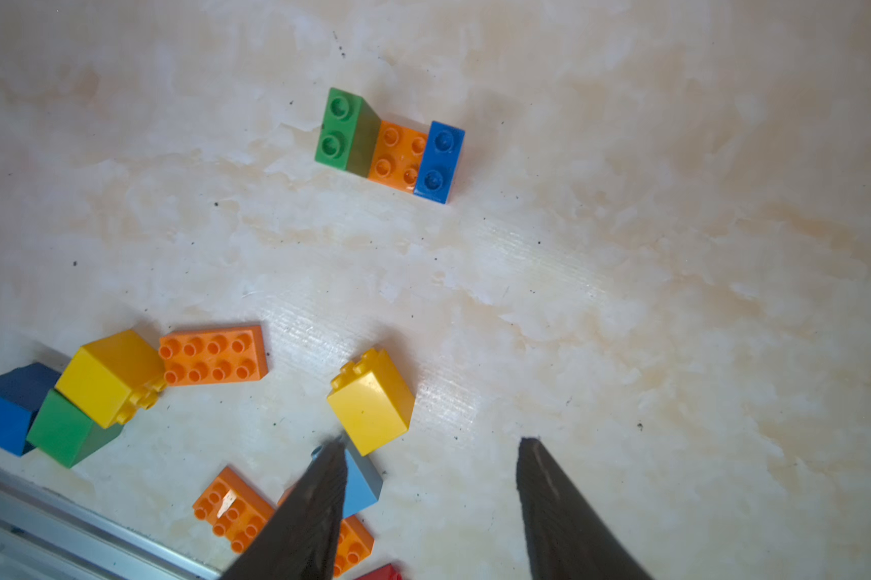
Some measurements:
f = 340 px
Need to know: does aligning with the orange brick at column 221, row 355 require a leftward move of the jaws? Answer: Yes
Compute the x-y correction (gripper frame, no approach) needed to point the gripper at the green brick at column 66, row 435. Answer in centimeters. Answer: The in-plane displacement from the gripper axis to the green brick at column 66, row 435 amounts to 22.2 centimeters to the left and 9.1 centimeters down.
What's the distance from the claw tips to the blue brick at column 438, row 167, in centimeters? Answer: I'd put it at 11.0 centimeters.
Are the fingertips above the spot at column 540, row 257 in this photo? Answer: No.
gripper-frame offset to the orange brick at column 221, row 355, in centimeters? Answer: It's 13.3 centimeters to the left, 5.6 centimeters down and 10.7 centimeters forward.
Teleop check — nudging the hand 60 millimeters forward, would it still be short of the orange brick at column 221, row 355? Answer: Yes
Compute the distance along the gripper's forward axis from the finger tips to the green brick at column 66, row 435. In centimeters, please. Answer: About 7.9 centimeters along the axis.
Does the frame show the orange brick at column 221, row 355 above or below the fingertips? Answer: In the frame, the orange brick at column 221, row 355 is above the fingertips.
